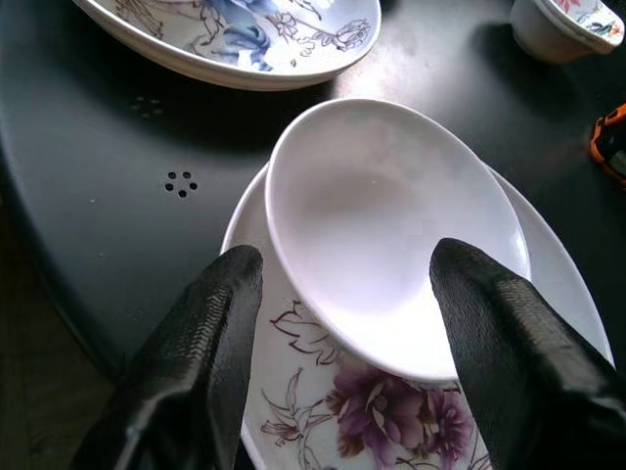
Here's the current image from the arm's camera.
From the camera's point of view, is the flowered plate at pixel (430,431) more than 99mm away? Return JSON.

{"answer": true}

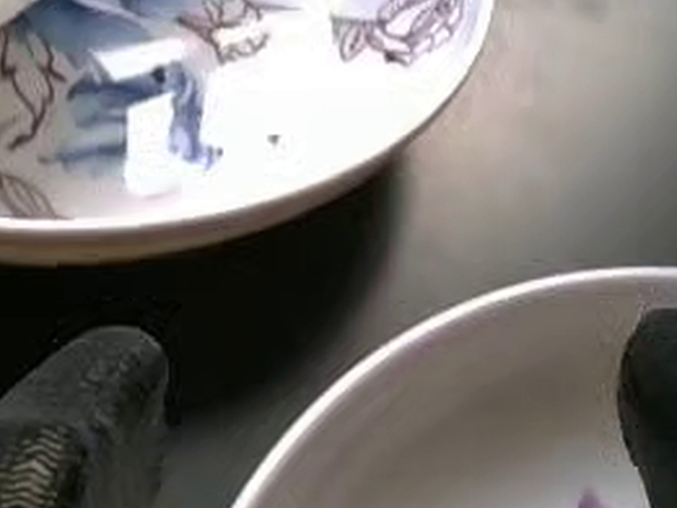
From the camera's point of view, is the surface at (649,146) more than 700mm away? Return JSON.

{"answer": false}

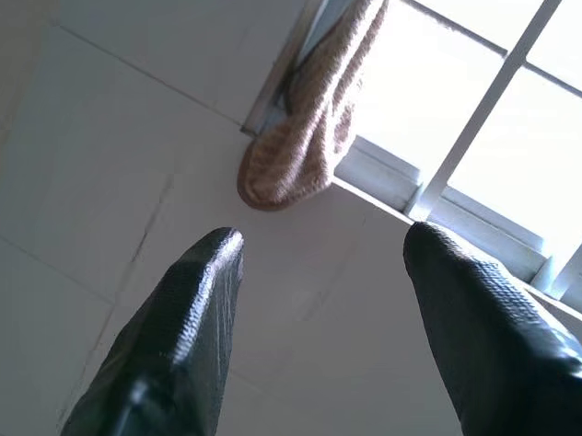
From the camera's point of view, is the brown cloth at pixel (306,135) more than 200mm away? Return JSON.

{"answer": true}

